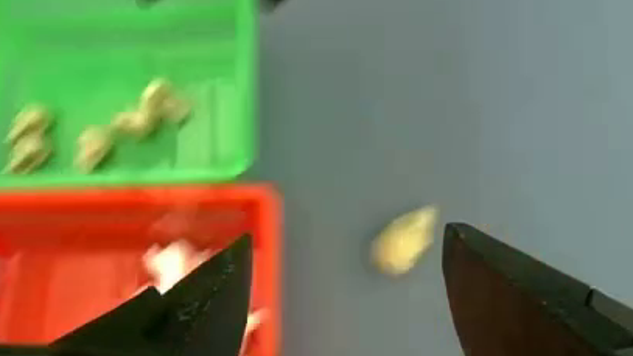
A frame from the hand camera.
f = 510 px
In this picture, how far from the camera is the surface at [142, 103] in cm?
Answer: 25.9
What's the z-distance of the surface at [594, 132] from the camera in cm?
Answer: 26.4
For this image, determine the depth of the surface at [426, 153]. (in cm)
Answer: 26.2
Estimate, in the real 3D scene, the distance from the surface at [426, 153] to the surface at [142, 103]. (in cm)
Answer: 15.1
